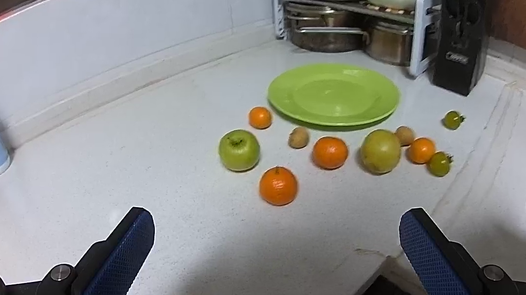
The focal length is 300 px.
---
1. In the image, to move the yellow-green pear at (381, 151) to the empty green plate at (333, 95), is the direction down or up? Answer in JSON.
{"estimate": "up"}
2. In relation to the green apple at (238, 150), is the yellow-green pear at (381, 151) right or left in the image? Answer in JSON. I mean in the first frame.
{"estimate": "right"}
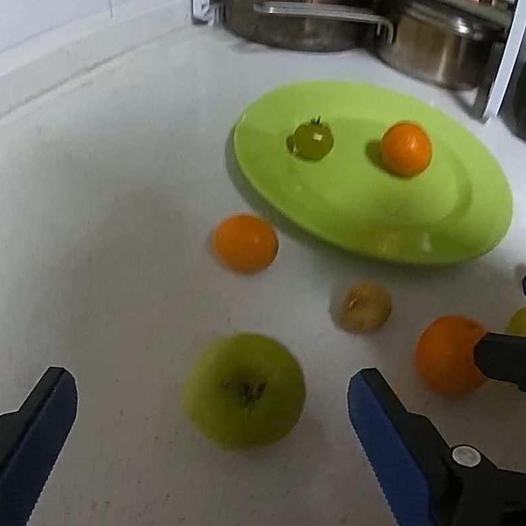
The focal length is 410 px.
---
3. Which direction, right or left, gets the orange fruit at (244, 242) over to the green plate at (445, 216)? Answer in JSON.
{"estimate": "right"}
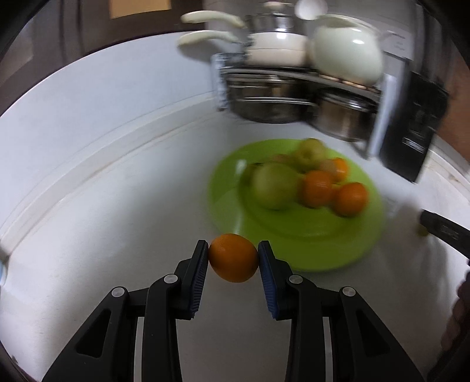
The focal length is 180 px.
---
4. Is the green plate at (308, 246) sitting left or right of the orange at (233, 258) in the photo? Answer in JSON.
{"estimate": "right"}
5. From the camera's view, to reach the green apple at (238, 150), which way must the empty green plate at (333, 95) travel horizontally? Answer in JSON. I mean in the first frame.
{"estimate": "left"}
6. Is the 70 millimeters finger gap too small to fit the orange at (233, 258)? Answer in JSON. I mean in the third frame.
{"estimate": false}
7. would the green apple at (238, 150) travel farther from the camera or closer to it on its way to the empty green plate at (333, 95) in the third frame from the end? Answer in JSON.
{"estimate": "farther"}
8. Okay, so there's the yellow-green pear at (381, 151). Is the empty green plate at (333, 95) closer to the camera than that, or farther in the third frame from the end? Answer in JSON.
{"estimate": "farther"}
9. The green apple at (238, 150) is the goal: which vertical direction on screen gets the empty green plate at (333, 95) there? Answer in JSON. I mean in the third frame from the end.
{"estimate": "down"}
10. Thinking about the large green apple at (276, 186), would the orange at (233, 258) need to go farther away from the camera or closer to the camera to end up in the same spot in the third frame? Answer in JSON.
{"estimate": "farther"}
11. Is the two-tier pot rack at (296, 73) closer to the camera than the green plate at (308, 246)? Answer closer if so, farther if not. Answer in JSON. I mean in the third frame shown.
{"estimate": "farther"}
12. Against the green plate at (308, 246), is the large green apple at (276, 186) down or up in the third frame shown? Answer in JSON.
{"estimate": "up"}
